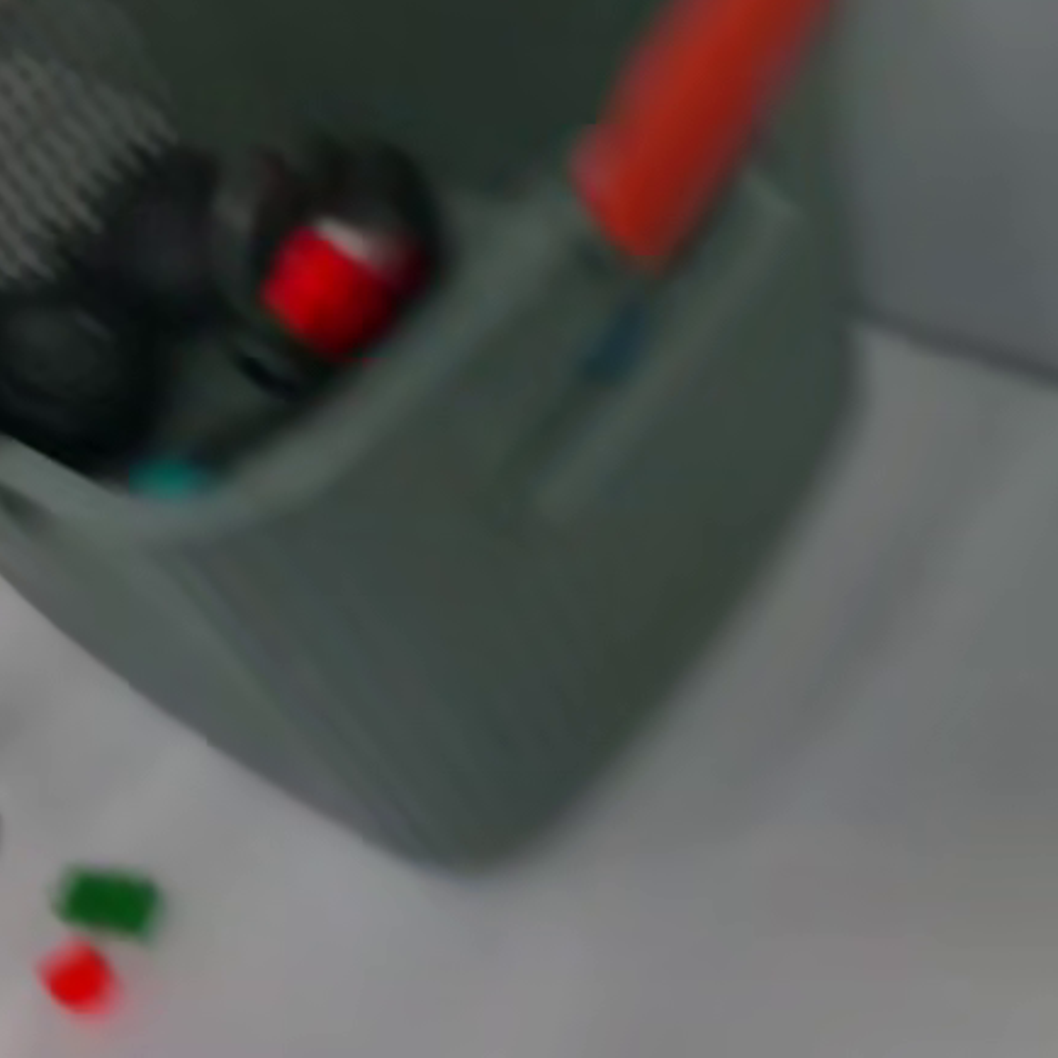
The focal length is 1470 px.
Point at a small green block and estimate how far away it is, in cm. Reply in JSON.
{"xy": [103, 901], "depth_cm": 46.2}
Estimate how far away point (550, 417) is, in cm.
35.8
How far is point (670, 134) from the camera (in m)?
0.34
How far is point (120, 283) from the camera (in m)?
0.61
